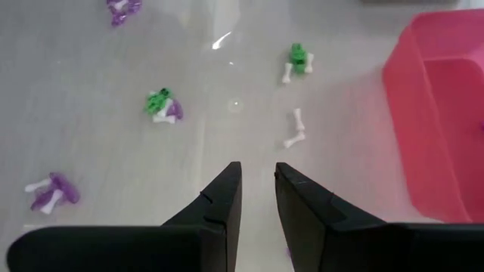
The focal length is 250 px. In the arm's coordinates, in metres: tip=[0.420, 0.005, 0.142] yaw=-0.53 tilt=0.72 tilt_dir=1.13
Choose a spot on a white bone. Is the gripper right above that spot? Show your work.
White bone: at (57, 193)
Where the gripper would land: (263, 203)
Gap right in the picture ≈ -0.207 m
Gap up in the picture ≈ 0.010 m
Picture right, in the arm's axes = (cos(yaw), sin(yaw)) = (cos(-0.53), sin(-0.53)) = (0.863, -0.506)
Picture up, in the arm's axes = (-sin(yaw), cos(yaw)) = (0.506, 0.863)
Move = gap right × picture right + gap up × picture up = -0.207 × (0.863, -0.506) + 0.010 × (0.506, 0.863) = (-0.174, 0.113) m
Target = tip + move = (0.420, 0.005) + (-0.174, 0.113) = (0.246, 0.118) m
Length of the move = √((-0.174)² + 0.113²) = 0.207 m
Lined up (within 0.02 m)? 0.207 ≥ 0.02, so no
